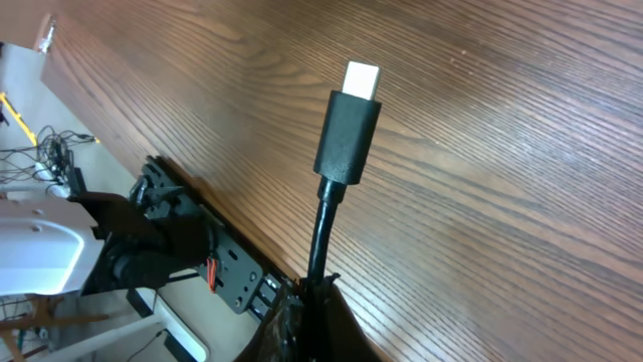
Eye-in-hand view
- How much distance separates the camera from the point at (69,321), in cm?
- Its depth is about 230cm.
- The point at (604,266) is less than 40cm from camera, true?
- Yes.
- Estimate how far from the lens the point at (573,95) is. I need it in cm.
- It's about 25cm away.
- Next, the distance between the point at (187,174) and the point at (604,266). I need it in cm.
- Somewhere around 45cm.
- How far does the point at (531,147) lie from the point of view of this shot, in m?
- 0.26m.
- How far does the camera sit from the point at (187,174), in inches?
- 18in or so.
